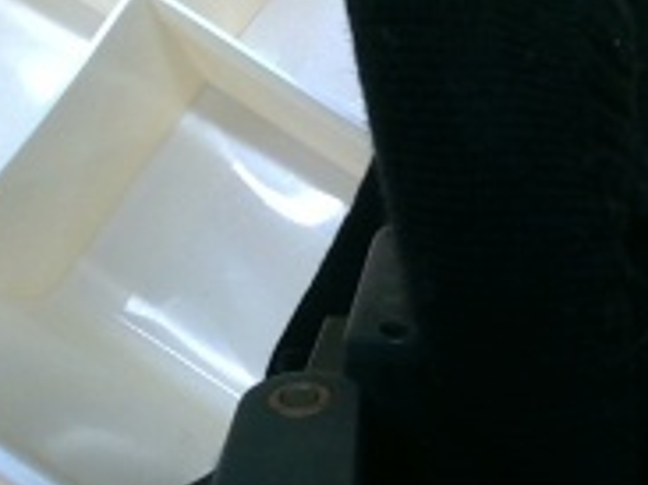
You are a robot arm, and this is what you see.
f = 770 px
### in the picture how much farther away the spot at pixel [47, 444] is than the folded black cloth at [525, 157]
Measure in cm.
5.3 cm

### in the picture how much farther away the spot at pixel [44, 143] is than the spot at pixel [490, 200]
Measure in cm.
8.3 cm

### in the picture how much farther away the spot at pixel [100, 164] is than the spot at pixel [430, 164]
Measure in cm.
10.5 cm

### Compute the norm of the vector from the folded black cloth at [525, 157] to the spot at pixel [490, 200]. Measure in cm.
0.4 cm

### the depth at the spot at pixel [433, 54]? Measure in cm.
5.9 cm

